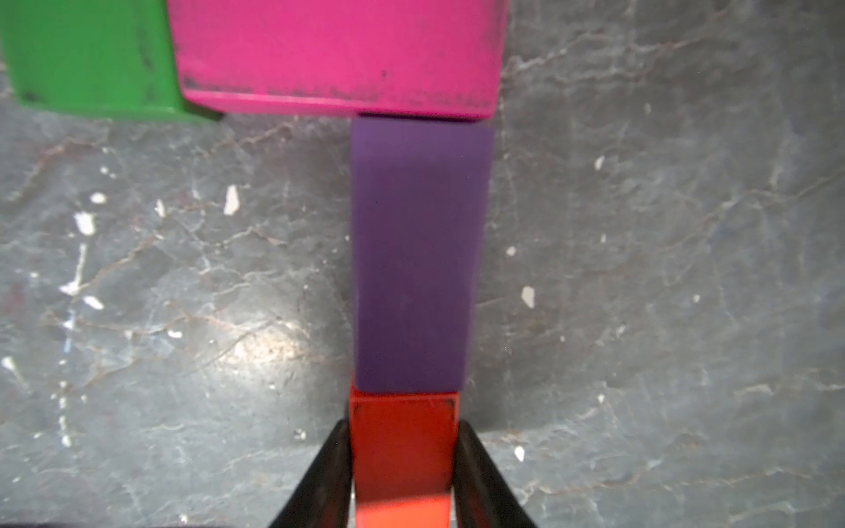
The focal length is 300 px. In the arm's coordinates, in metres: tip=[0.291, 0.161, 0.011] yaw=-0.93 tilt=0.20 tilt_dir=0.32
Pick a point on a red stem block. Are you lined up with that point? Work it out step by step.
Red stem block: pixel (402, 453)
Where the gripper would land: (409, 433)
Error right in the picture ≈ -0.003 m
Error up in the picture ≈ 0.006 m (measured parallel to the ground, though from here the point appears below the landing spot)
Picture right, in the arm's axes = (cos(yaw), sin(yaw)) = (cos(-0.93), sin(-0.93)) = (0.598, -0.802)
Picture up, in the arm's axes = (-sin(yaw), cos(yaw)) = (0.802, 0.598)
Move = error right × picture right + error up × picture up = -0.003 × (0.598, -0.802) + 0.006 × (0.802, 0.598) = (0.003, 0.006) m
Goal = tip + move = (0.291, 0.161) + (0.003, 0.006) = (0.294, 0.167) m
Length of the move = √(0.003² + 0.006²) = 0.007 m
Lined up (within 0.02 m)? 0.007 < 0.02, so yes
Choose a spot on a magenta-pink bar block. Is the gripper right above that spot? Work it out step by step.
Magenta-pink bar block: pixel (338, 50)
Where the gripper would land: (409, 433)
Error right in the picture ≈ -0.014 m
Error up in the picture ≈ 0.094 m
Picture right, in the arm's axes = (cos(yaw), sin(yaw)) = (cos(-0.93), sin(-0.93)) = (0.598, -0.802)
Picture up, in the arm's axes = (-sin(yaw), cos(yaw)) = (0.802, 0.598)
Move = error right × picture right + error up × picture up = -0.014 × (0.598, -0.802) + 0.094 × (0.802, 0.598) = (0.067, 0.067) m
Goal = tip + move = (0.291, 0.161) + (0.067, 0.067) = (0.358, 0.228) m
Length of the move = √(0.067² + 0.067²) = 0.095 m
Lined up (within 0.02 m)? 0.095 ≥ 0.02, so no
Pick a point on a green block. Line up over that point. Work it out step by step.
Green block: pixel (91, 55)
Where the gripper would land: (409, 433)
Error right in the picture ≈ -0.058 m
Error up in the picture ≈ 0.093 m
Picture right, in the arm's axes = (cos(yaw), sin(yaw)) = (cos(-0.93), sin(-0.93)) = (0.598, -0.802)
Picture up, in the arm's axes = (-sin(yaw), cos(yaw)) = (0.802, 0.598)
Move = error right × picture right + error up × picture up = -0.058 × (0.598, -0.802) + 0.093 × (0.802, 0.598) = (0.040, 0.102) m
Goal = tip + move = (0.291, 0.161) + (0.040, 0.102) = (0.331, 0.263) m
Length of the move = √(0.040² + 0.102²) = 0.110 m
Lined up already (within 0.02 m)? 0.110 ≥ 0.02, so no
